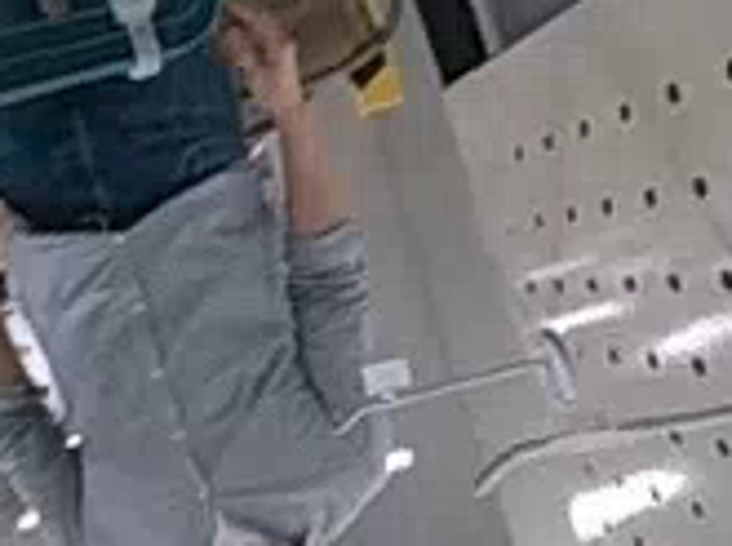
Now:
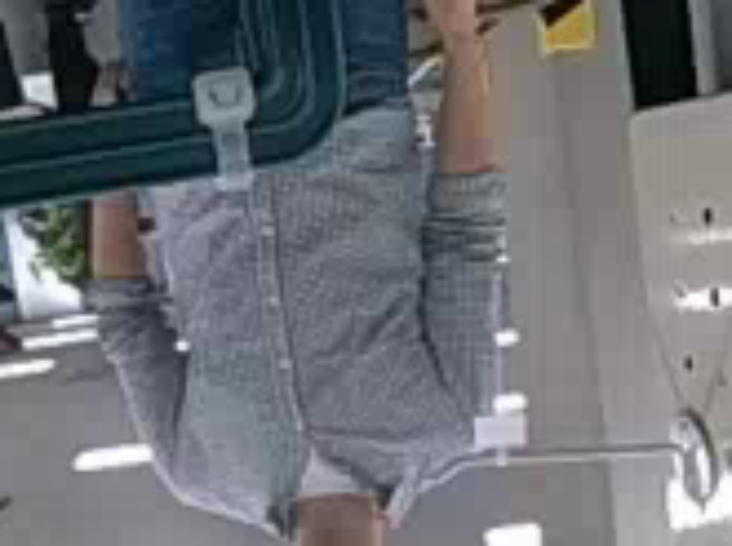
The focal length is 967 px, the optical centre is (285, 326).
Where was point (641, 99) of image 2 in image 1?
[451, 75]
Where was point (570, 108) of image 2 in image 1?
[394, 163]
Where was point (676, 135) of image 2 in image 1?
[486, 93]
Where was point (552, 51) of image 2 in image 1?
[369, 110]
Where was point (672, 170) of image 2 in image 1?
[486, 126]
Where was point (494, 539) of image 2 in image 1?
out of view
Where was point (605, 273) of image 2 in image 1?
[456, 307]
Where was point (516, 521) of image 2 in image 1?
out of view
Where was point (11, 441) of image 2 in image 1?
out of view
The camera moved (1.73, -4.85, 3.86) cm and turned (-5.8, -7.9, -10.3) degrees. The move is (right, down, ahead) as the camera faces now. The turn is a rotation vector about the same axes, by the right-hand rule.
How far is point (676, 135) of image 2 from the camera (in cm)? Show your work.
Match in image 1: (486, 93)
Lens distortion: small
Corrected for the turn = (486, 93) rotated by (5.8, 7.9, 10.3) degrees = (689, 30)
Shift in y = 30 - 135 = -105 px
Pixels from centre = 30 - 326 = -296 px
Depth = (focal length * move down - pixels from centre * move ahead) / shift = (967 * (-4.85) - (-296) * 3.86) / (-105) = (-4689.95 - (-1142.56)) / (-105) = -3547.39 / (-105) = 33.8 cm
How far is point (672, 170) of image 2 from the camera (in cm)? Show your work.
Match in image 1: (486, 126)
Lens distortion: small
Corrected for the turn = (486, 126) rotated by (5.8, 7.9, 10.3) degrees = (681, 66)
Shift in y = 66 - 170 = -104 px
Pixels from centre = 66 - 326 = -260 px
Depth = (focal length * move down - pixels from centre * move ahead) / shift = (967 * (-4.85) - (-260) * 3.86) / (-104) = (-4689.95 - (-1003.6)) / (-104) = -3686.35 / (-104) = 35.4 cm
